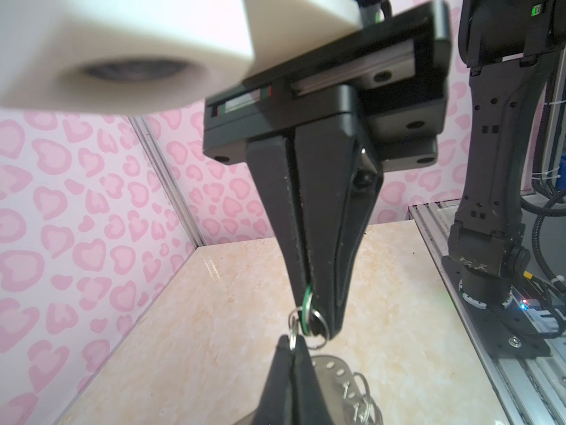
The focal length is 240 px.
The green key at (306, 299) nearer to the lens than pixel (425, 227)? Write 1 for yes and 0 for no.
1
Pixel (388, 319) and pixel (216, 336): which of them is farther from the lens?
pixel (216, 336)
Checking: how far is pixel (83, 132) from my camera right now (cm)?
Its depth is about 59.3 centimeters.
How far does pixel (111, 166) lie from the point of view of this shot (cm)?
That's 64.6 centimeters.
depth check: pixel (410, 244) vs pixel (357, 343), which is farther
Pixel (410, 244) is further.
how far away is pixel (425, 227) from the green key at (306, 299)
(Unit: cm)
Straight line: 61.3 centimeters.
